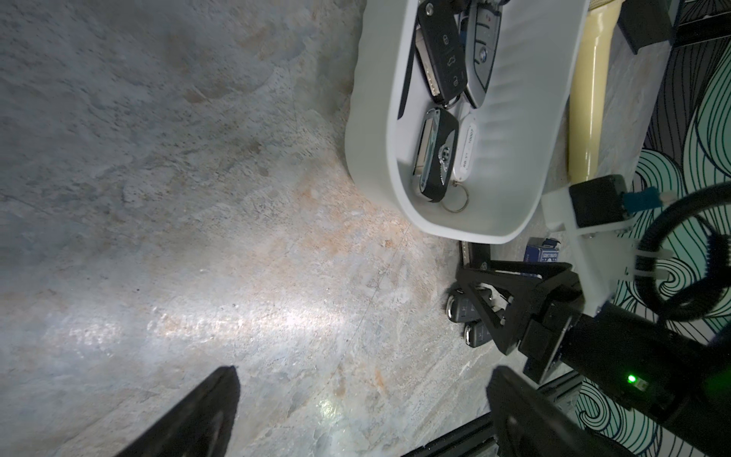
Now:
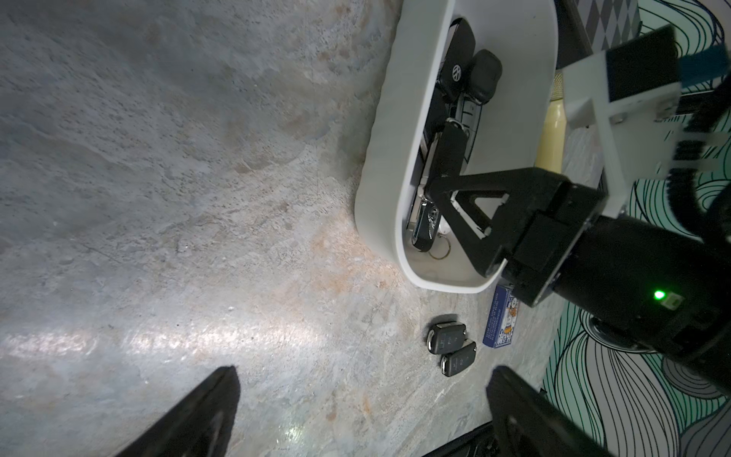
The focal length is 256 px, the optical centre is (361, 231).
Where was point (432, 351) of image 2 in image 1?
[453, 319]
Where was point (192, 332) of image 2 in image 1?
[157, 298]
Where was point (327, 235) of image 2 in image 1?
[314, 183]
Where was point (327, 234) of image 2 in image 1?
[315, 182]
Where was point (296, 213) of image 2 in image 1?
[272, 155]
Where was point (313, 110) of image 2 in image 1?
[279, 22]
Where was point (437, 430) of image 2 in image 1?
[464, 405]
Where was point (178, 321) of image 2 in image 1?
[137, 285]
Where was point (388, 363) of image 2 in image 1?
[402, 333]
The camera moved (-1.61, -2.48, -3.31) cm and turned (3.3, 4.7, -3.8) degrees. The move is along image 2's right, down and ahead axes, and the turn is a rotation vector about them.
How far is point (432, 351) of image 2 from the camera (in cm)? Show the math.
Same point in image 1: (453, 319)
Lens distortion: small, but non-square pixels can throw off triangulation
Depth by eye ≈ 29.7 cm
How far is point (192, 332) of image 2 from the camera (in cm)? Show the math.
Same point in image 1: (157, 298)
Lens distortion: small
Without the rotation = (157, 298) rotated by (-3.3, -4.7, 3.8) degrees = (111, 304)
Disparity in x = 111 - 192 = -81 px
Pixels from centre = 111 - 361 = -250 px
Depth = (focal length × move right - pixels from centre × move ahead) / disparity = (256 × (-1.61) - (-250) × (-3.31)) / (-81) = (-412.16 - 827.5) / (-81) = -1239.66 / (-81) = 15.3 cm
